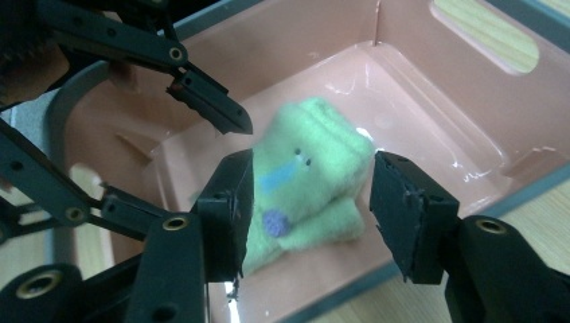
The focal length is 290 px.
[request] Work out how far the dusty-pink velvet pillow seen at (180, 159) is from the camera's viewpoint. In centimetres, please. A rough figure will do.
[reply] dusty-pink velvet pillow not visible
[request] Estimate the real-world distance between the spot at pixel (543, 222) and the spot at pixel (254, 298). In centimetres, please. A rough figure will do.
[reply] 19
[request] Give the pixel coordinates of a green cloth.
[reply] (305, 182)
[request] Which is more close to camera, the pink bin seen at (432, 113) or the spot at pixel (241, 295)?
[reply] spot at pixel (241, 295)
